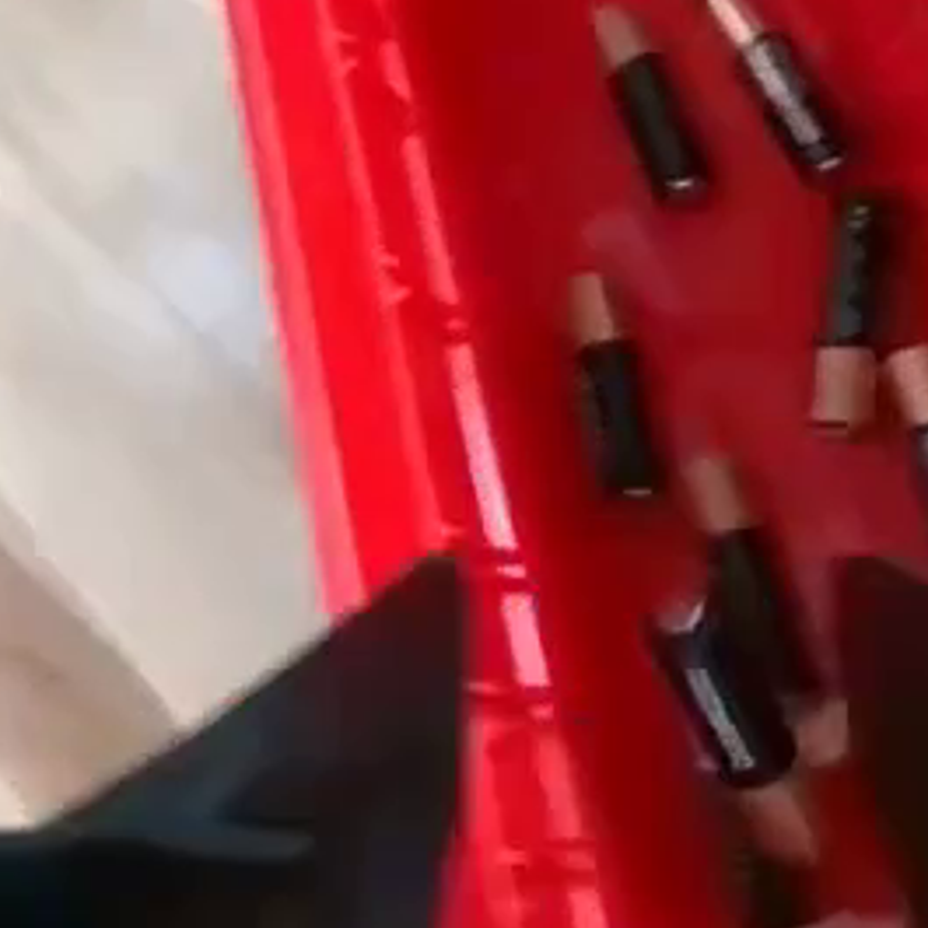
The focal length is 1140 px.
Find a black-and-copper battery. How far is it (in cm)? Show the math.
Pixel: (621, 439)
Edge pixels: (589, 276), (632, 496)
Size in pixels = √((632 - 589)² + (496 - 276)²) = 224 px
Physical size ≈ 4.9 cm
Depth = focal length · physical size / size in pixels = 1140 · 4.9 / 224 = 24.9 cm
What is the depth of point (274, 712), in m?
0.070
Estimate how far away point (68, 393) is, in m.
0.301
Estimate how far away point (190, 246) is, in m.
0.299
